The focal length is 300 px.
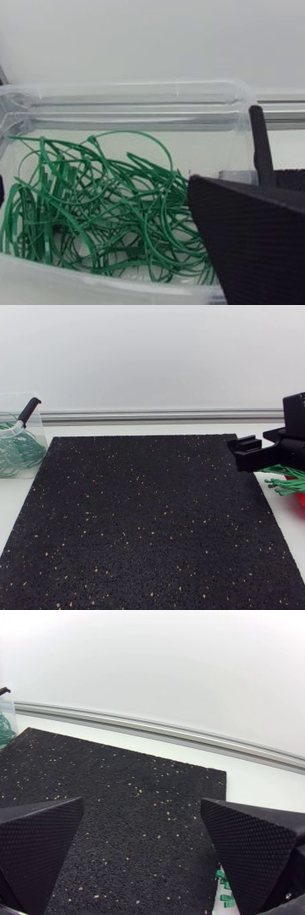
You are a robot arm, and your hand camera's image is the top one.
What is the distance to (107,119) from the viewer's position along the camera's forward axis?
0.461 m

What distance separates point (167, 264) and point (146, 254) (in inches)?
1.08

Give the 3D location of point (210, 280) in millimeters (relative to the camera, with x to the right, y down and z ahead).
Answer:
(68, 142, 307)

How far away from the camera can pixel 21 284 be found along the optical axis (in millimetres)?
328

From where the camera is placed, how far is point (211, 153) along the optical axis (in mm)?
433

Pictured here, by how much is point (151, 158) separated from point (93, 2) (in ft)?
0.775

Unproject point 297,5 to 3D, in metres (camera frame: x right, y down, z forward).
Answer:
(0.205, -0.182, 0.334)

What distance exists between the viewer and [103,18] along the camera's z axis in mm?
380

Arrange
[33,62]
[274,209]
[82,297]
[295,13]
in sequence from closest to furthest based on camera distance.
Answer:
[274,209], [82,297], [295,13], [33,62]

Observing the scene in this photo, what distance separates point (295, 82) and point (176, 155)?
0.731 feet

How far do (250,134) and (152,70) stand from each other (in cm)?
25.9

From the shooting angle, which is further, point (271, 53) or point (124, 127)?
point (124, 127)

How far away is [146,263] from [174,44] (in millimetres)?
291

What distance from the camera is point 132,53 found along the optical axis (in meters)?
0.422

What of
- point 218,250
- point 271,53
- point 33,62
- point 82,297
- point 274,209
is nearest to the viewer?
point 274,209

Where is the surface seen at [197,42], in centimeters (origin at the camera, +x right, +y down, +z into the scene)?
(6.7, -15.0, 39.9)

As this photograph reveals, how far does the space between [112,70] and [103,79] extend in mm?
25

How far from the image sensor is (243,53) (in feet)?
1.322

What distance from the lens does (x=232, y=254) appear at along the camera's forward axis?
87 millimetres

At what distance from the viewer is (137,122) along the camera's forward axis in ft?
1.548

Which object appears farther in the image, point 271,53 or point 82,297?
point 271,53

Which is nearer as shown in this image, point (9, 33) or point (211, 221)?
point (211, 221)

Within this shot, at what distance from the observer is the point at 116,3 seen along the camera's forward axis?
0.359 meters
